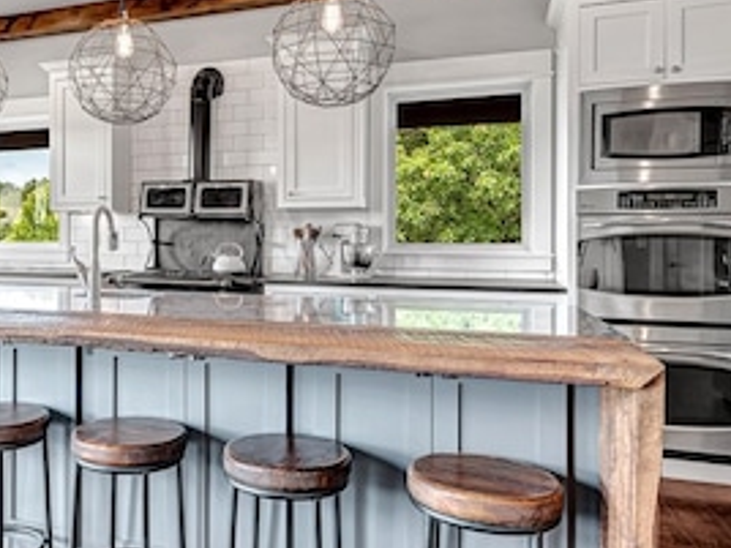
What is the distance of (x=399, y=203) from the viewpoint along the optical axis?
17.2ft

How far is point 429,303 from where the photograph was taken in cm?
292

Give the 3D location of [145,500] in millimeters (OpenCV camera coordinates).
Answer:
(-589, 605, 1961)

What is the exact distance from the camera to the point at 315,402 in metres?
2.25

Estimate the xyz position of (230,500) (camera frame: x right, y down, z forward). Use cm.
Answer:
(-42, 69, 231)

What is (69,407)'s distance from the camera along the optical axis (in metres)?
2.38

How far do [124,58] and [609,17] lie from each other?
8.38ft

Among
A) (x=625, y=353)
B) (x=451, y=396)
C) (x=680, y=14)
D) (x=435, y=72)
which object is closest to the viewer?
(x=625, y=353)

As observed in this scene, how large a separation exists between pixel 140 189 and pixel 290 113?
4.14 ft

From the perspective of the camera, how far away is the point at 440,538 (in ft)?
6.89

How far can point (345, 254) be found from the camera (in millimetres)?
5119

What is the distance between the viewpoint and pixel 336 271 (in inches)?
205

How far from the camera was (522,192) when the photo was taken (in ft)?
16.8

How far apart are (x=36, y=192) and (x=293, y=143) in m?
2.40

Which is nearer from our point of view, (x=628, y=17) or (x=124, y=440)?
(x=124, y=440)

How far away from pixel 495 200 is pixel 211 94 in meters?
2.02

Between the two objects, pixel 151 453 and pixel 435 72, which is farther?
pixel 435 72

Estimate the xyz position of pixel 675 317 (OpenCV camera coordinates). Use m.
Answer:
(1.41, 0.20, 4.18)

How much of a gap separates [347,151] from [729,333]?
2.20 metres

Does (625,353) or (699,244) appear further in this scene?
(699,244)

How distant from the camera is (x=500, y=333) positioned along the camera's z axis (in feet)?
6.27

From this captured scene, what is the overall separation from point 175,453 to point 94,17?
4.16 metres

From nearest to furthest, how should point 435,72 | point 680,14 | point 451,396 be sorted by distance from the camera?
point 451,396 → point 680,14 → point 435,72
